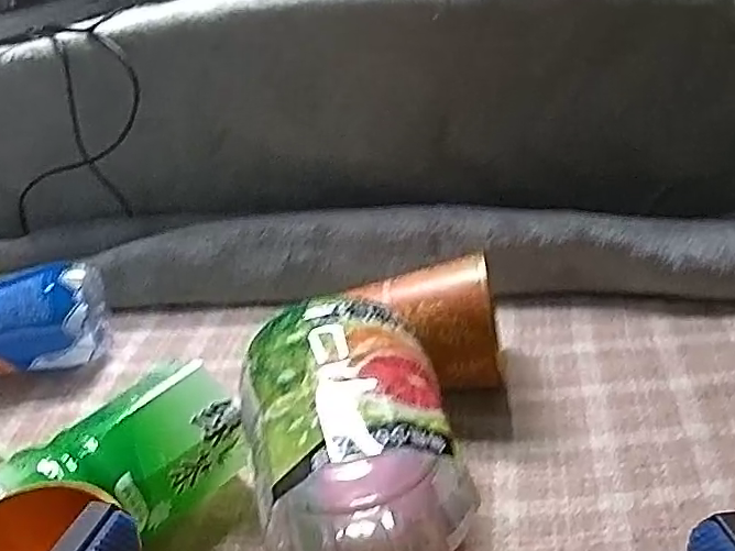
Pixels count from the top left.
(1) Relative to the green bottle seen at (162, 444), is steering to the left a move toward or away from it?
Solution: Toward
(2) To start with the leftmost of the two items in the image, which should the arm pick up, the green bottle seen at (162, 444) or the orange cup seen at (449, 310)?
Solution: The green bottle
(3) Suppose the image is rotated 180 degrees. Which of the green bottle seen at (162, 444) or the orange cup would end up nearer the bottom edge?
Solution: The orange cup
